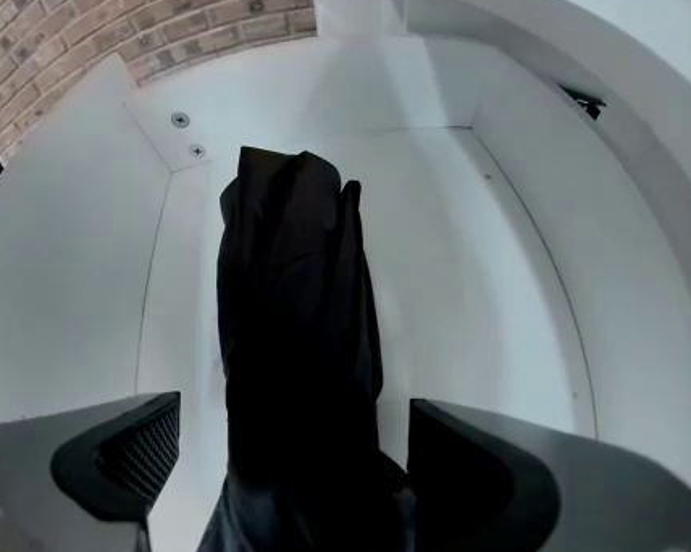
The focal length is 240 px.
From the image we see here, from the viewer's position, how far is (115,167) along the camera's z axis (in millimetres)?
109

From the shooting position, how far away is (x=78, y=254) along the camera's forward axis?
0.082 meters

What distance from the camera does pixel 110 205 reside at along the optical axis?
0.348 ft

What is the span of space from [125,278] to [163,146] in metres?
0.117

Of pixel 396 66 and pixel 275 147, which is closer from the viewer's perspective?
pixel 396 66

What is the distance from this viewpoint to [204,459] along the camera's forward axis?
99 millimetres

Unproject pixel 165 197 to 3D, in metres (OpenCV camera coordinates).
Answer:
(-0.147, -0.068, 0.162)

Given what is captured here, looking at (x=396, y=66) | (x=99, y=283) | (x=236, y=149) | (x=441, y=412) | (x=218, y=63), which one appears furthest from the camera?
(x=236, y=149)

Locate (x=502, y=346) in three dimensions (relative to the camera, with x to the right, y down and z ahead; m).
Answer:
(0.092, 0.039, 0.132)

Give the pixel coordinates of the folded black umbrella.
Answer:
(296,330)

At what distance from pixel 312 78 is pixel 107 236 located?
0.572 ft

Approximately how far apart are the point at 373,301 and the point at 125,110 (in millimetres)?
222

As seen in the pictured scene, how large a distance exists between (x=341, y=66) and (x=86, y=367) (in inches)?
9.70

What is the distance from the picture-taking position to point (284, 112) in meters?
0.161

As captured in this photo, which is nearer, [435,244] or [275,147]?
[435,244]

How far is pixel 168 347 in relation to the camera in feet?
0.394

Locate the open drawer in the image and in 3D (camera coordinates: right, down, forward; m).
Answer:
[504, 296], at (0.098, 0.012, 0.142)

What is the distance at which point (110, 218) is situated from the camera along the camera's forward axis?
0.106 meters

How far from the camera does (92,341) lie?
8.5cm
